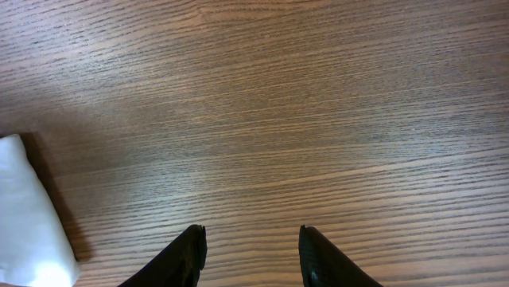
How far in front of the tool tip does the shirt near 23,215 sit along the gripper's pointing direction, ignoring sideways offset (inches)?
Approx. 4.3in.

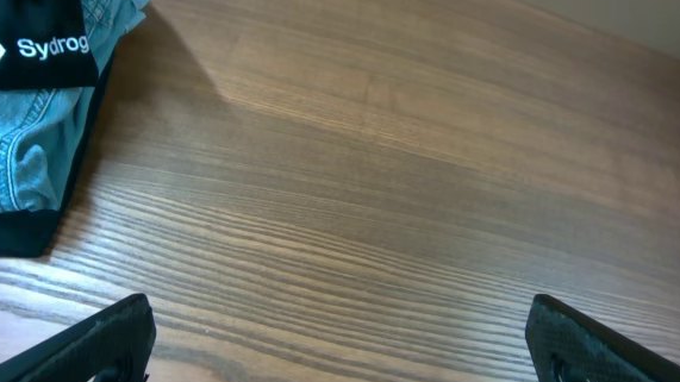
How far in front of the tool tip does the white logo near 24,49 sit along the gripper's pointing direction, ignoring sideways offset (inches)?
Approx. 8.2in.

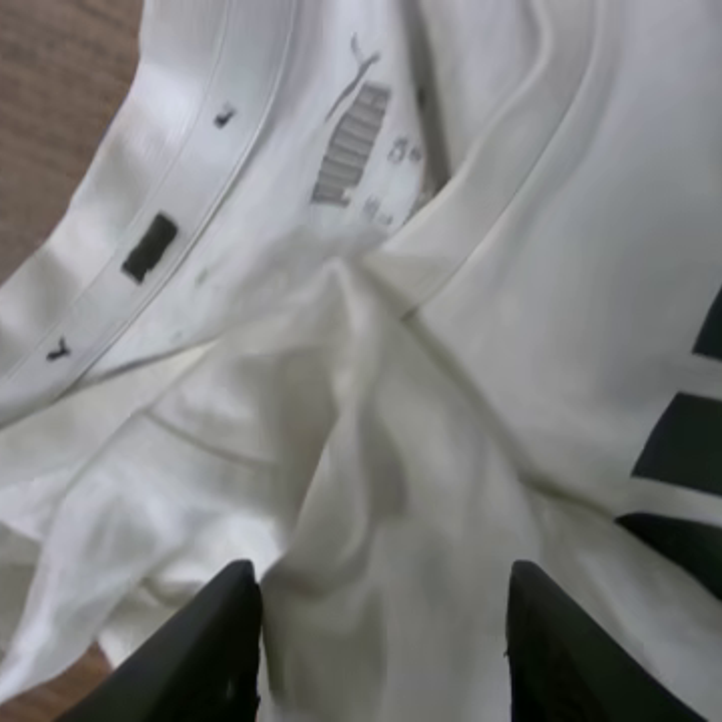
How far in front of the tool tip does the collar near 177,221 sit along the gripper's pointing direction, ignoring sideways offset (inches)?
Approx. 1.5in.

